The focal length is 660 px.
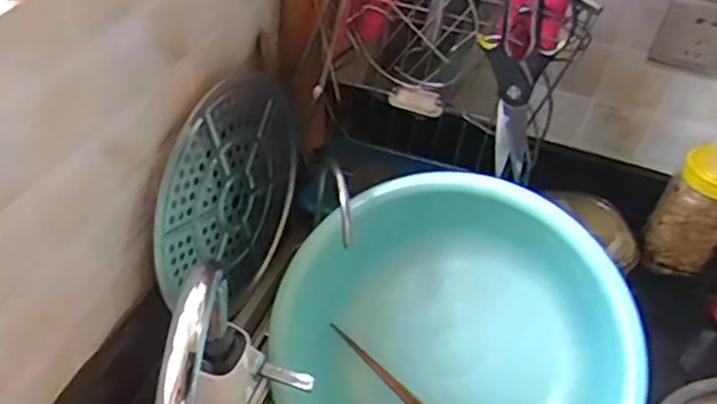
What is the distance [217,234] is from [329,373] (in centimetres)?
24.5

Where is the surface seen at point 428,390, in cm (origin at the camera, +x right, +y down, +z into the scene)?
(8.7, 23.9, 86.4)

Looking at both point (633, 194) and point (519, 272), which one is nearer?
point (519, 272)

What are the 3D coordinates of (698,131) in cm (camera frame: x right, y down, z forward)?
(42.1, -8.8, 89.2)

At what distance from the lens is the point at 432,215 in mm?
784

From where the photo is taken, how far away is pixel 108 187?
21.15 inches

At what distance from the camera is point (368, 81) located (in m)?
0.804

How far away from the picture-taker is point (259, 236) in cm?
79.8

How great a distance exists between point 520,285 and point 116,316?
18.04 inches

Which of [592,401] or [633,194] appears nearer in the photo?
[592,401]

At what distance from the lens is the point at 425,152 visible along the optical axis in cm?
97.1

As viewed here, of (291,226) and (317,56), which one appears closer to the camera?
(317,56)

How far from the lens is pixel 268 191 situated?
0.798 meters

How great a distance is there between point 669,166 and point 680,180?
2.38 inches

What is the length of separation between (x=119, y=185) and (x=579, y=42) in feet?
1.500

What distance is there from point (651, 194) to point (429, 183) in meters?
0.372

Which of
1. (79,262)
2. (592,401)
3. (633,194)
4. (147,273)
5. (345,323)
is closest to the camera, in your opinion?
(79,262)

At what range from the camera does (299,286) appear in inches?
33.01

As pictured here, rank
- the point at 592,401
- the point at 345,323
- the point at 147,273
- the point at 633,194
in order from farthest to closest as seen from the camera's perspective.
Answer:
the point at 633,194
the point at 345,323
the point at 592,401
the point at 147,273

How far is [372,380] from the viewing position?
0.826 m

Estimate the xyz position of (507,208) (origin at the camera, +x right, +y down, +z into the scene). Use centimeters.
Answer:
(16.0, 0.7, 75.0)

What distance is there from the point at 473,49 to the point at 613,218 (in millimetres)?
321

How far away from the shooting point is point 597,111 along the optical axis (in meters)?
0.913
